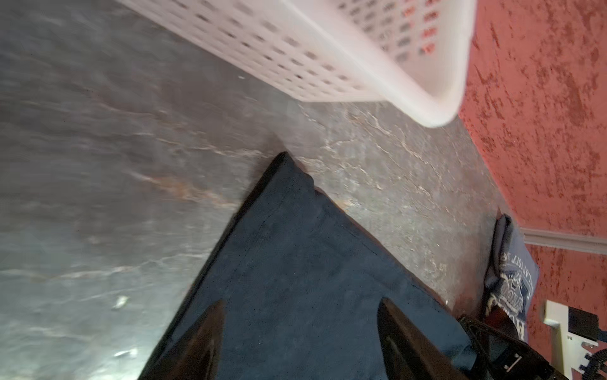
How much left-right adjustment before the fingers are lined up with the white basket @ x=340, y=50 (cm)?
right 1.3 cm
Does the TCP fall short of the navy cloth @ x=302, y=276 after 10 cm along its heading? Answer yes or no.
no
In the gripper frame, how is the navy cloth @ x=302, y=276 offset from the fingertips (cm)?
right 0.3 cm, down 6.1 cm and forward 7.5 cm
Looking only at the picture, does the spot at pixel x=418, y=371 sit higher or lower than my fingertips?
lower
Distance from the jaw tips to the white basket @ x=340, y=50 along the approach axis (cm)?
~1.8 cm
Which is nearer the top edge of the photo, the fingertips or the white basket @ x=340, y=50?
the white basket @ x=340, y=50
